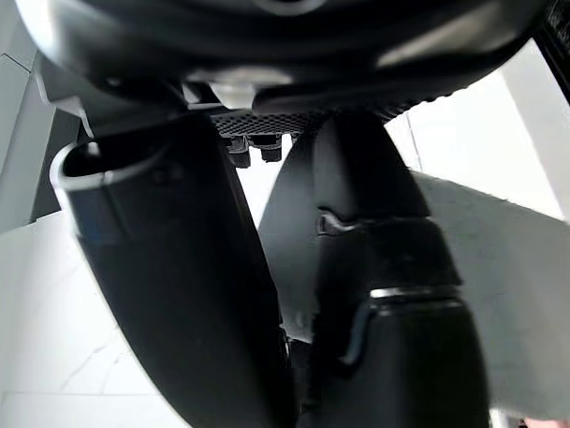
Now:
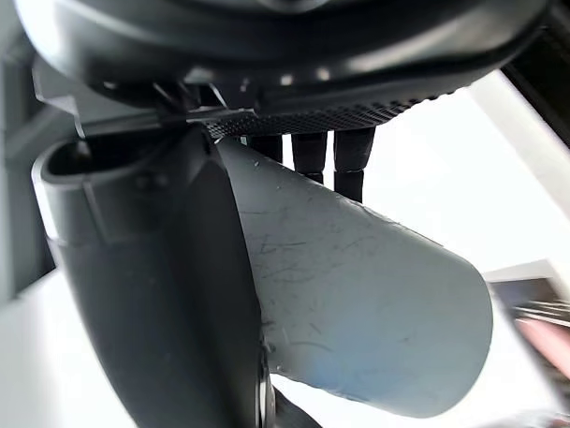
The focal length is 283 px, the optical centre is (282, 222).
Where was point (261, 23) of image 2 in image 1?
on the gripper
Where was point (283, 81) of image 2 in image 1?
on the gripper
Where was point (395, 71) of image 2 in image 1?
on the gripper
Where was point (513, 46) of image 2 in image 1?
on the gripper
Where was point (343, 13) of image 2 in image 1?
on the gripper
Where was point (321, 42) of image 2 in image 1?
on the gripper
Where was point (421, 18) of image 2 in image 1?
on the gripper
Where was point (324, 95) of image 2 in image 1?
on the gripper
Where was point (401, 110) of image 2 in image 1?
on the gripper
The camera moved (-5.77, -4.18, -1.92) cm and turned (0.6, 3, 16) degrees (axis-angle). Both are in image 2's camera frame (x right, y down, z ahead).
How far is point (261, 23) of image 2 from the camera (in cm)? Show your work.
Match in image 1: it moves with the camera, so can't triangulate
Depth by eye ≈ 4.2 cm
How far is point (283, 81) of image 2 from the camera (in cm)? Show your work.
Match in image 1: it moves with the camera, so can't triangulate
Depth by eye ≈ 4.9 cm
